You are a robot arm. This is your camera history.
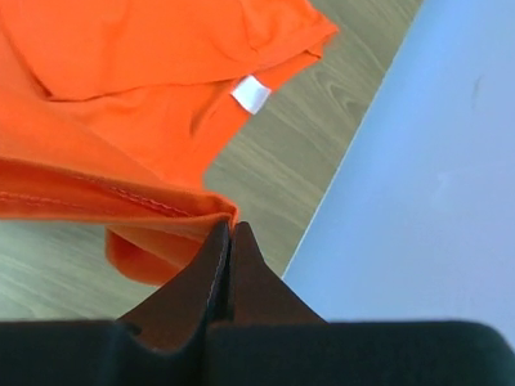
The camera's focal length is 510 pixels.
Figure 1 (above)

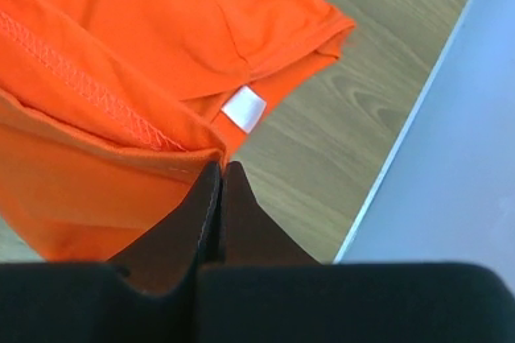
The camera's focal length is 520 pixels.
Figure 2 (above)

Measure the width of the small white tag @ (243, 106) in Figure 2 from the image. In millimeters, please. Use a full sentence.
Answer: The small white tag @ (243, 106) in Figure 2 measures 26 mm across.
